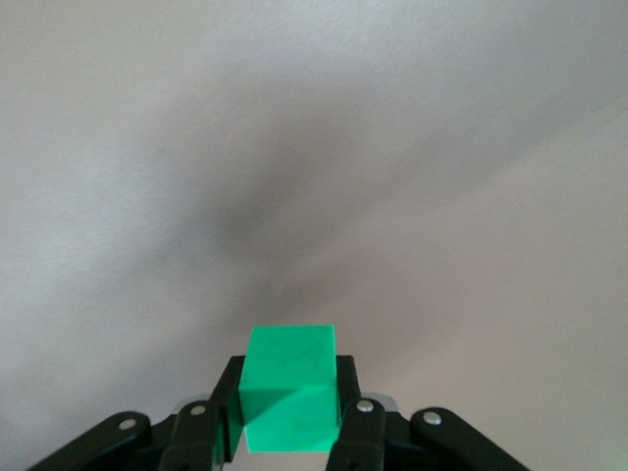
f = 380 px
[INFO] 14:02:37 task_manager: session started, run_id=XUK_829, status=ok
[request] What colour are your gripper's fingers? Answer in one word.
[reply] Black
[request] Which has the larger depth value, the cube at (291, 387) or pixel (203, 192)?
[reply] Pixel (203, 192)
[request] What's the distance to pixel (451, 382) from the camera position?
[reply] 0.34 meters
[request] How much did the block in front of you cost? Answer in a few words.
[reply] Can't tell from the photo
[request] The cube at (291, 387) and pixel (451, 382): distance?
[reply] 0.26 meters
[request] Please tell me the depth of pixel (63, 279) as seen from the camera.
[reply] 0.29 meters
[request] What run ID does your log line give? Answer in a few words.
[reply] XUK_829
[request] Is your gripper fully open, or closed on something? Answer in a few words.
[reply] Closed on a block
